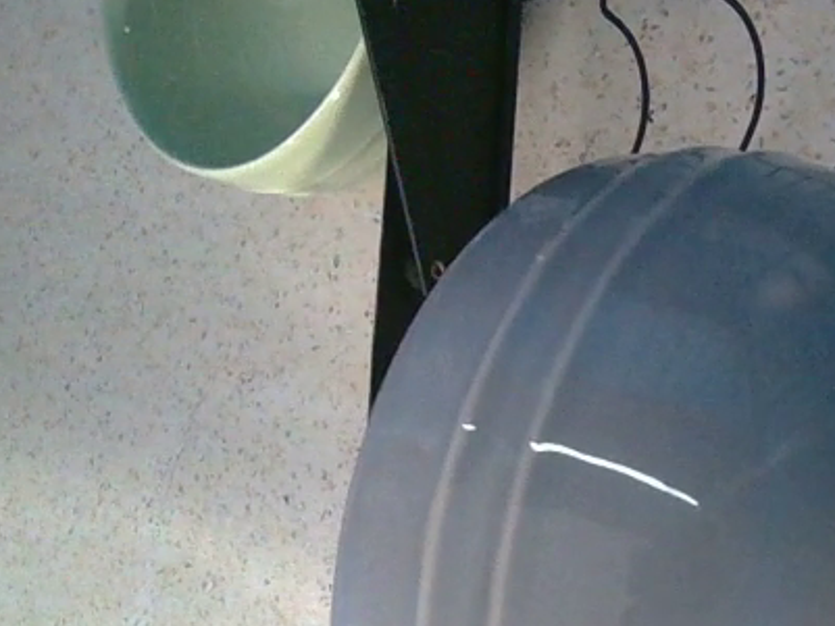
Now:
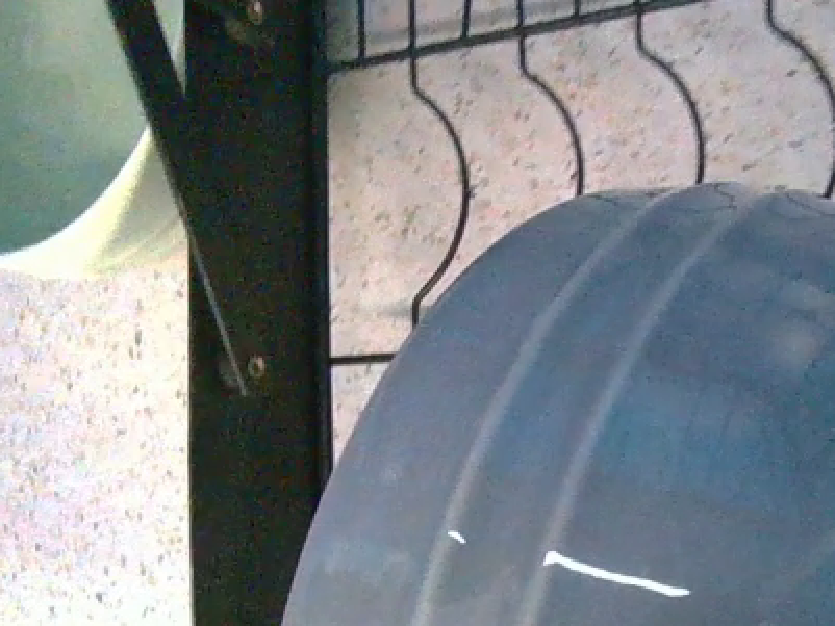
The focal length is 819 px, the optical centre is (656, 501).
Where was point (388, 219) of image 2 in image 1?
[568, 145]
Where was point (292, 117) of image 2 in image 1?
[487, 37]
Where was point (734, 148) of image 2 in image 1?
out of view
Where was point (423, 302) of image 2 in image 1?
hidden
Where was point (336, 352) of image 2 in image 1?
hidden
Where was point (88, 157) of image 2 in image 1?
[307, 91]
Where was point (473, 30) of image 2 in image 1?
out of view
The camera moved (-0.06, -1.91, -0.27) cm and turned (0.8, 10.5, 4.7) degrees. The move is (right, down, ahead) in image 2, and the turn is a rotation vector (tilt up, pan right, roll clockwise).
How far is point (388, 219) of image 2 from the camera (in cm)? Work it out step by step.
Same point in image 1: (568, 145)
Lens distortion: small
Without the rotation = (568, 145) rotated by (-0.8, -10.5, -4.7) degrees = (382, 159)
Parallax in y = 159 - 219 = -60 px
Pixels from centre = 159 - 501 = -342 px
Depth = (focal length · move down - pixels from centre · move ahead) / parallax = (819 · (-1.91) - (-342) · (-0.27)) / (-60) = (-1564.29 - 92.34) / (-60) = -1656.63 / (-60) = 27.6 cm
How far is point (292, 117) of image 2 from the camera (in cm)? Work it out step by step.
Same point in image 1: (487, 37)
Lens distortion: small
Without the rotation = (487, 37) rotated by (-0.8, -10.5, -4.7) degrees = (284, 47)
Parallax in y = 47 - 117 = -70 px
Pixels from centre = 47 - 501 = -454 px
Depth = (focal length · move down - pixels from centre · move ahead) / parallax = (819 · (-1.91) - (-454) · (-0.27)) / (-70) = (-1564.29 - 122.58) / (-70) = -1686.87 / (-70) = 24.1 cm
